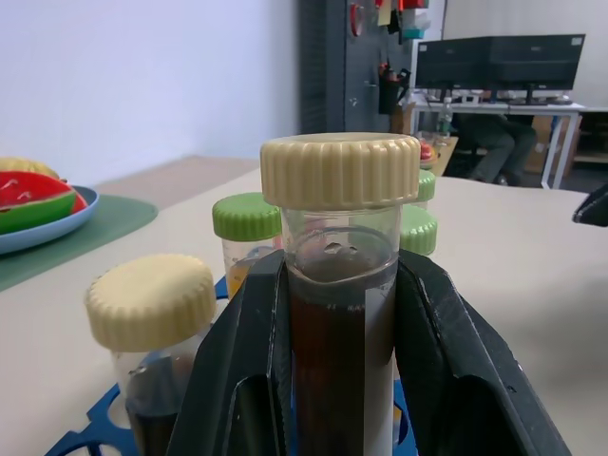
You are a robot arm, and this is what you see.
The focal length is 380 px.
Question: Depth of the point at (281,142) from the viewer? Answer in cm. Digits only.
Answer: 7.2

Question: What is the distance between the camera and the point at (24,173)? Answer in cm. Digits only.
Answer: 43.6

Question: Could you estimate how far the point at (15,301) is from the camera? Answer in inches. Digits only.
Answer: 12.2

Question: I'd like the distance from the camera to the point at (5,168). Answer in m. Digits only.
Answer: 0.448

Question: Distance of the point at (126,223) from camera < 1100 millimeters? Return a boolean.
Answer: True

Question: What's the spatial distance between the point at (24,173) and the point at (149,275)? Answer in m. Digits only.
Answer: 0.438

